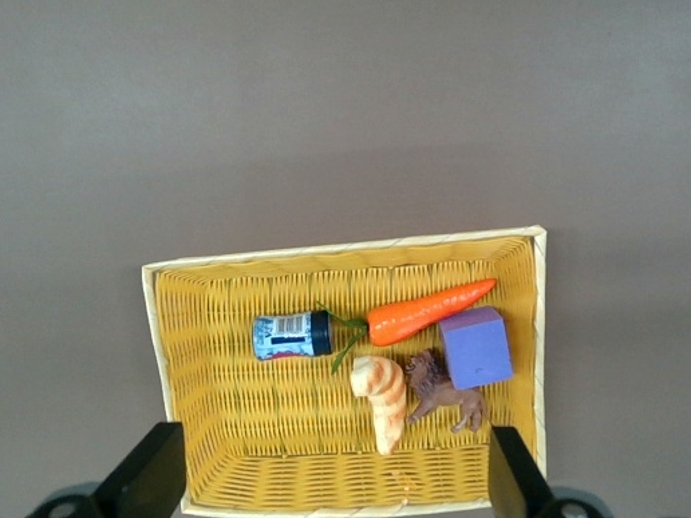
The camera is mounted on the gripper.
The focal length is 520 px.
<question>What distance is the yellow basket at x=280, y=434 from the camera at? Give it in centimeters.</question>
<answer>roughly 58.9 centimetres</answer>
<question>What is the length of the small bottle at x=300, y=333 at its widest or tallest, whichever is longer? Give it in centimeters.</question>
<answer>roughly 7.7 centimetres</answer>
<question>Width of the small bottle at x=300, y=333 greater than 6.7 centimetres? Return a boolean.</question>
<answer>false</answer>
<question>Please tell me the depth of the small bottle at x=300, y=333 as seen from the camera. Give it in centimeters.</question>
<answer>roughly 52.2 centimetres</answer>
